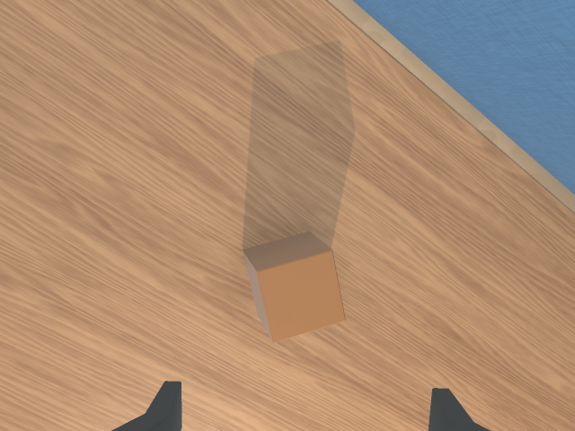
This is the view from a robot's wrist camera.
what depth is point column 553, row 258 at
In millimeters, please. A rough figure will do. Return JSON.
=> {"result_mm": 450}
Out of the cube at column 295, row 285 and point column 453, row 354, which one is the farther away? Return JSON.
=> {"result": "point column 453, row 354"}
Can you tell me whether point column 493, row 140 or point column 269, row 94 is closer to the camera? Return JSON.
=> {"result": "point column 269, row 94"}
Find the depth of point column 562, row 366. In millimeters, please. A rough figure will do. Return JSON.
=> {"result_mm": 477}
depth of point column 492, row 91
In millimeters, please. A rough figure will do. Return JSON.
=> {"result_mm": 1254}
